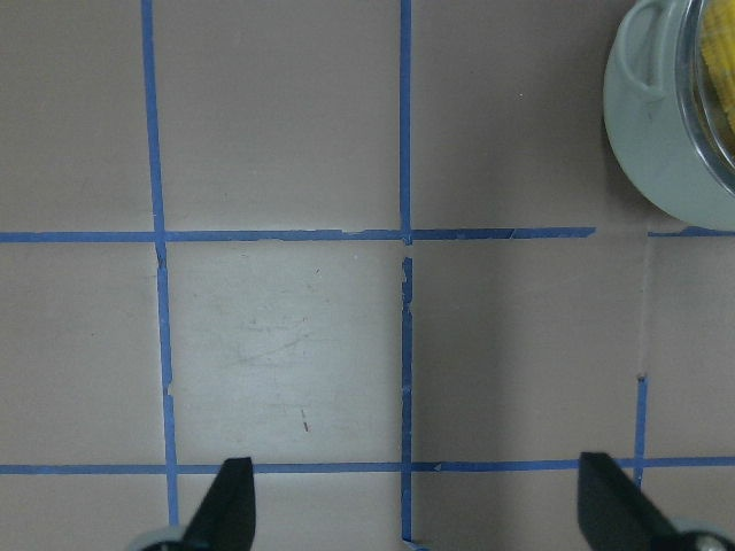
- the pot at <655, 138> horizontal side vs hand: Right
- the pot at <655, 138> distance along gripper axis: 29.2 centimetres
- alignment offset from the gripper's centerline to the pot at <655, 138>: Right 21.7 centimetres / up 13.9 centimetres
